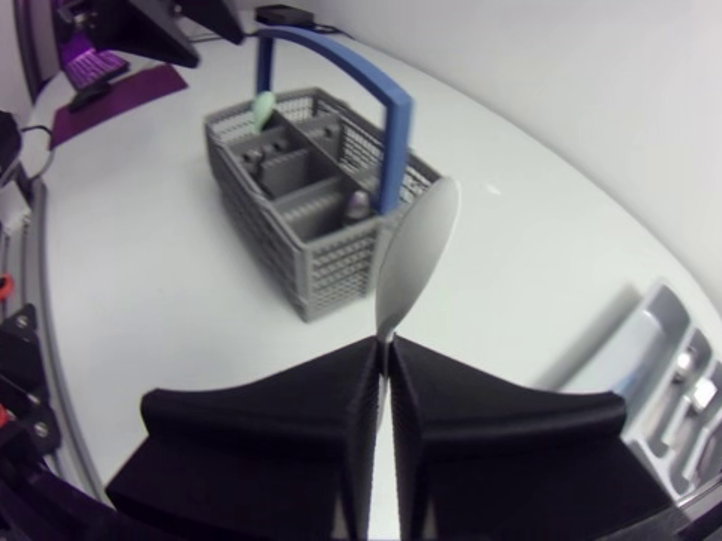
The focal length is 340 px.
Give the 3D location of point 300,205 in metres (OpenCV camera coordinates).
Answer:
(-0.051, -0.053, 0.276)

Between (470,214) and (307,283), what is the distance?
0.28 m

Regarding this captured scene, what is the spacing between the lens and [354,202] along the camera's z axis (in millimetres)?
245

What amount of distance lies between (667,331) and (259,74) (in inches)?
24.69

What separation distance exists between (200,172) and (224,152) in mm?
179

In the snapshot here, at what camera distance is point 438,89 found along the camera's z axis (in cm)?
70.0

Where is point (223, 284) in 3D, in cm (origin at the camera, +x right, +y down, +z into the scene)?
(-14.3, 1.6, 33.5)

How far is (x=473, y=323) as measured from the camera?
1.118ft

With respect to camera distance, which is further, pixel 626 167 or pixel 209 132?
pixel 626 167

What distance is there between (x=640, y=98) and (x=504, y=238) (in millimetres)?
411

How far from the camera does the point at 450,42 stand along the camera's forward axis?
667 millimetres

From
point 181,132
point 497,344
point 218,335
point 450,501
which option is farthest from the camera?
point 181,132

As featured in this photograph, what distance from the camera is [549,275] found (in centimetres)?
39.4

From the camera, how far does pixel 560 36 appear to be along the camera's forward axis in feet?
1.52

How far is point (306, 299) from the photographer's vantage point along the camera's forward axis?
278 mm

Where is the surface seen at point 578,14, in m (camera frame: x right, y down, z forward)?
(0.397, -0.480, 0.405)

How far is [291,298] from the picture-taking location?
30.9 cm

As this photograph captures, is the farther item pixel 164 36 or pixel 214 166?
pixel 214 166

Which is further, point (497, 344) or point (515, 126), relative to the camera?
point (515, 126)

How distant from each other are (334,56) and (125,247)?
12.80 inches

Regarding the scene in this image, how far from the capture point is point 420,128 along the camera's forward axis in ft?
1.87

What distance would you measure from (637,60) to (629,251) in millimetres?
356

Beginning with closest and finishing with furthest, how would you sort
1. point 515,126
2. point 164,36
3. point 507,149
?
point 164,36 → point 507,149 → point 515,126
